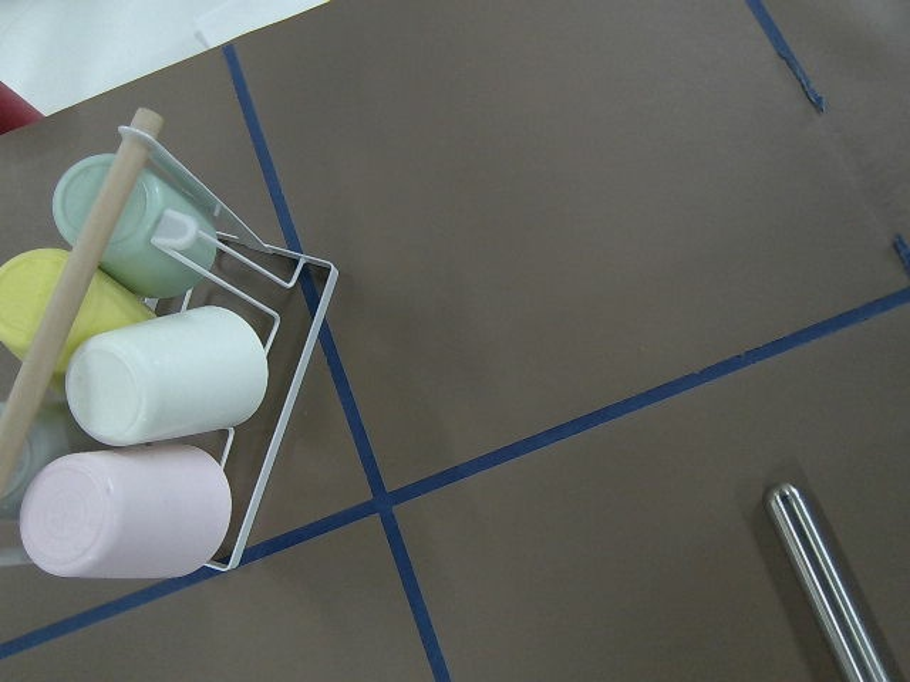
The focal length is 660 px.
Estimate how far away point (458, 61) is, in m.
0.527
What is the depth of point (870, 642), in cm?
39.2
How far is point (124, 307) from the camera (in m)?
0.372
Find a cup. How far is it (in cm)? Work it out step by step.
Pixel: (137, 512)
Opposite edges: (125, 449), (125, 577)
Apparent span = 577 - 449 = 128 px
Real span ~ 6.3 cm
Depth = focal length * real span / apparent span = 660 * 6.3 / 128 = 32.5 cm
